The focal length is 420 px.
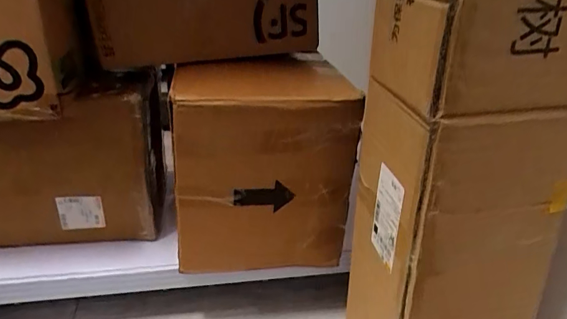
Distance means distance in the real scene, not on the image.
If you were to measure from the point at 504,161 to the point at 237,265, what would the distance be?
0.494 m

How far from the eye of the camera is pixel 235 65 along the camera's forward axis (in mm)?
763

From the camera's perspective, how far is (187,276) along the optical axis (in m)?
0.800

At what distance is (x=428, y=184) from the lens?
17.73 inches

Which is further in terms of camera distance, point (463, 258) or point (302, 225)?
point (302, 225)

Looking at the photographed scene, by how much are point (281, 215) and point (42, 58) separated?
1.450 feet

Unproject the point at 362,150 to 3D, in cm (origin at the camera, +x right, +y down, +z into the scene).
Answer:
(13.1, -1.5, 70.6)

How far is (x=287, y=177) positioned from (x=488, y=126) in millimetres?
347

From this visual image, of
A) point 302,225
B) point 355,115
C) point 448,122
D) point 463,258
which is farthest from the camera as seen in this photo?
point 302,225

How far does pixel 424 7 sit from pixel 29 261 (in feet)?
2.580

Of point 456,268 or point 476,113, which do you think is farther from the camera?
point 456,268

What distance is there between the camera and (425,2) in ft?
1.522

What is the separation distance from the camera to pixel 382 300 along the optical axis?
2.278ft

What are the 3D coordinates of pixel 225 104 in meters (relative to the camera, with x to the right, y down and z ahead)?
(-0.089, -0.084, 0.648)

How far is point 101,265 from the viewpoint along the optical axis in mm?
810

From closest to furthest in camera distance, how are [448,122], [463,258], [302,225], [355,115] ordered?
1. [448,122]
2. [463,258]
3. [355,115]
4. [302,225]

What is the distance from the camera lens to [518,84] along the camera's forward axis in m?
0.427

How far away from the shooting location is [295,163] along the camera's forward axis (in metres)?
0.703

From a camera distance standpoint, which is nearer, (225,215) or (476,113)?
(476,113)

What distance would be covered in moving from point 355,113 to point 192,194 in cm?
30.2

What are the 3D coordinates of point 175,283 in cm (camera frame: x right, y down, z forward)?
(-20.8, 23.9, 81.2)

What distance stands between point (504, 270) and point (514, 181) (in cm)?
11.8

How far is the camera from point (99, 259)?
82.2 centimetres
